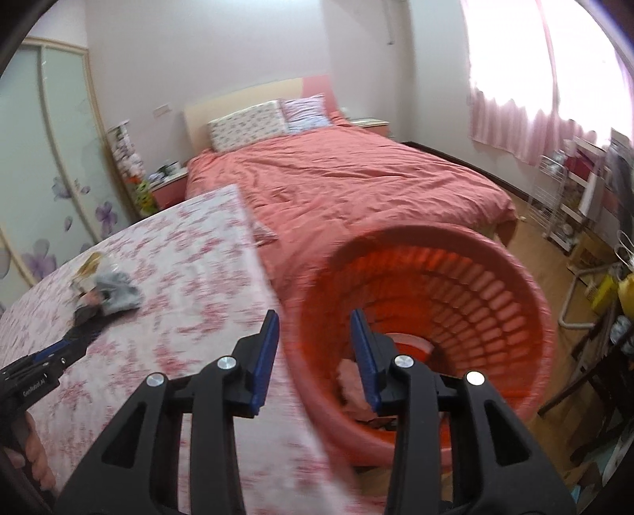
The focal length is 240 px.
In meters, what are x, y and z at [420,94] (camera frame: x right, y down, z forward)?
(1.289, -2.026, 2.294)

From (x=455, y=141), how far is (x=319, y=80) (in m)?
1.63

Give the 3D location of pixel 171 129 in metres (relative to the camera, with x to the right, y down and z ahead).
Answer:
(-1.417, -1.273, 1.836)

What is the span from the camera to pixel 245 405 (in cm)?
6.1

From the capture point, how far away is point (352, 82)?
219.3 centimetres

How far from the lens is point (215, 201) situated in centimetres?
44.1

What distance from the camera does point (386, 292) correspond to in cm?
35.9

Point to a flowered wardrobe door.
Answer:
(56, 180)

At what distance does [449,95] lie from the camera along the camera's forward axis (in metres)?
1.93

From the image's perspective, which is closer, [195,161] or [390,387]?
[390,387]

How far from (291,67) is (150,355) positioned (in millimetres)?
2667

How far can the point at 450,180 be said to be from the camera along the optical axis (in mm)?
922

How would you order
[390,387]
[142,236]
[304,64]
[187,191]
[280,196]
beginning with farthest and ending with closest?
1. [304,64]
2. [187,191]
3. [280,196]
4. [142,236]
5. [390,387]

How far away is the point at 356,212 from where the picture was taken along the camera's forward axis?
797mm

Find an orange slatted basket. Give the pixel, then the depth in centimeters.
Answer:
(487, 301), 26.3 centimeters

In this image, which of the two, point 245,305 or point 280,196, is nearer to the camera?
point 245,305

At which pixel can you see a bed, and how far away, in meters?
(357, 186), 0.969 meters

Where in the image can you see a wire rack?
[555, 198]

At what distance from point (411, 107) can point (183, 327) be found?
340.0cm

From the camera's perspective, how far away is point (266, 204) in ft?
3.07

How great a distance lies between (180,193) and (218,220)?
1.92 meters
